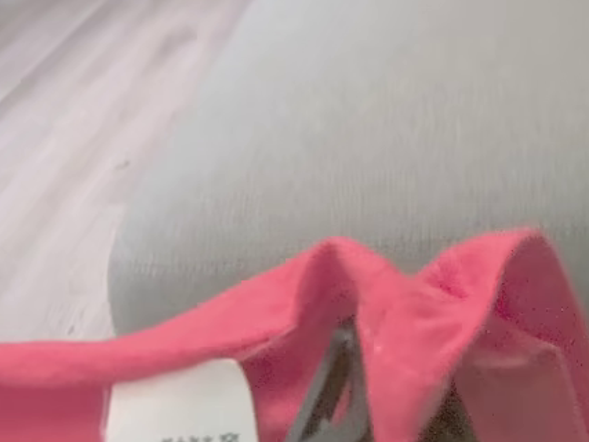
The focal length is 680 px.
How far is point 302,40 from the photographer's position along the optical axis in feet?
2.49

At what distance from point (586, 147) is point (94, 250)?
95.8 centimetres

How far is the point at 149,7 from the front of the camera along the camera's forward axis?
7.776 ft

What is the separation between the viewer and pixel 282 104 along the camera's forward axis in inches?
25.52

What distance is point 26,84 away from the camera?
2067 millimetres

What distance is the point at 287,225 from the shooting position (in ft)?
1.74

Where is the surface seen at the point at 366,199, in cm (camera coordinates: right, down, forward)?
(5.5, -1.6, 51.9)

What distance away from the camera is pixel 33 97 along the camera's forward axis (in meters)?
1.98

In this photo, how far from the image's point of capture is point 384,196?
20.29 inches

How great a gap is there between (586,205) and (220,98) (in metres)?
0.39

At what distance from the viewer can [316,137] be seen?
590mm

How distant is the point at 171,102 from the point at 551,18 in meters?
1.18

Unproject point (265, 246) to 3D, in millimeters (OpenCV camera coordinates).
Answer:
(-22, 20, 531)

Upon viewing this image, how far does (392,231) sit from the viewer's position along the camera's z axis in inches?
19.50

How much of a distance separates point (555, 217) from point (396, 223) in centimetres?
11.3

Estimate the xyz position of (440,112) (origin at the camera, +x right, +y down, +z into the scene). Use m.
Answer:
(0.121, -0.090, 0.562)
